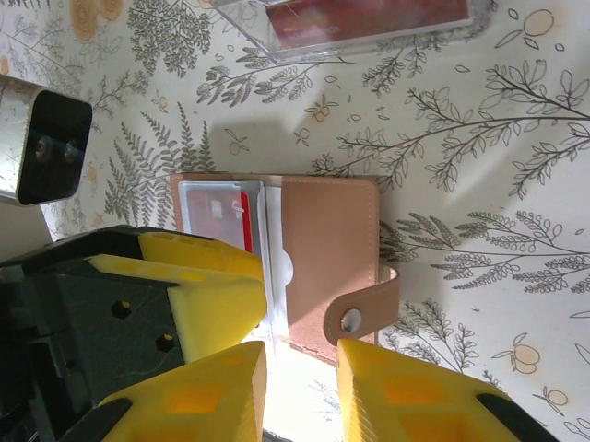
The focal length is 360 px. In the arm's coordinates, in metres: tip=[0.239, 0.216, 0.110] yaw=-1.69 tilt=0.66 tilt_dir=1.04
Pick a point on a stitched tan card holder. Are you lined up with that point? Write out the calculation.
Stitched tan card holder: at (338, 298)
Where the gripper would land if lowered straight down: (419, 260)
Gap right in the picture ≈ -0.014 m
Gap up in the picture ≈ -0.003 m
Picture right, in the arm's axes = (cos(yaw), sin(yaw)) = (cos(-1.69), sin(-1.69)) = (-0.119, -0.993)
Picture up, in the arm's axes = (-sin(yaw), cos(yaw)) = (0.993, -0.119)
Move = gap right × picture right + gap up × picture up = -0.014 × (-0.119, -0.993) + (-0.003) × (0.993, -0.119) = (-0.001, 0.014) m
Goal = tip + move = (0.239, 0.216) + (-0.001, 0.014) = (0.238, 0.230) m
Distance to move = √((-0.001)² + 0.014²) = 0.014 m
Lined up (within 0.02 m)? 0.014 < 0.02, so yes
